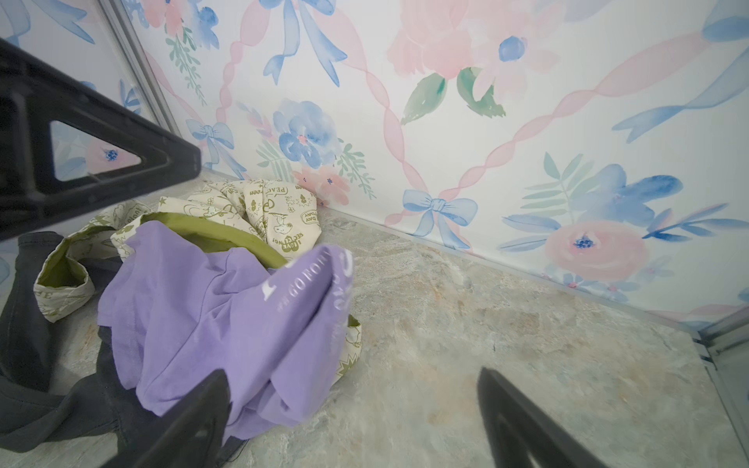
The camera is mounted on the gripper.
Question: left or right to line up w/ the lavender cloth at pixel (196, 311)?
A: right
B: left
Answer: B

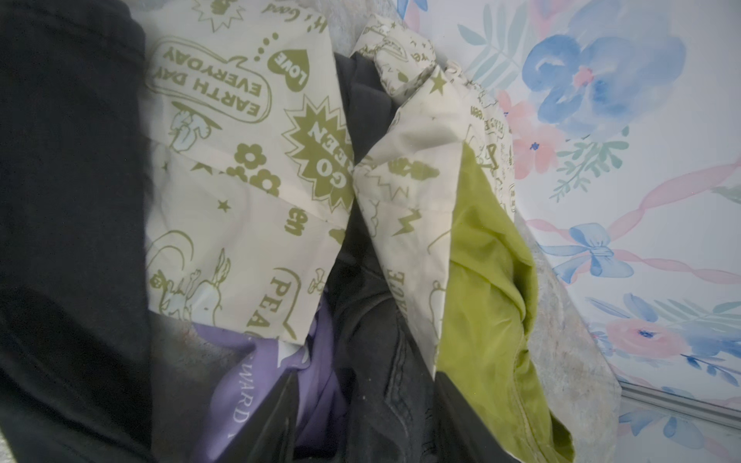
Question: left or right to line up w/ the cream printed fabric at pixel (243, 103)?
A: right
B: left
Answer: B

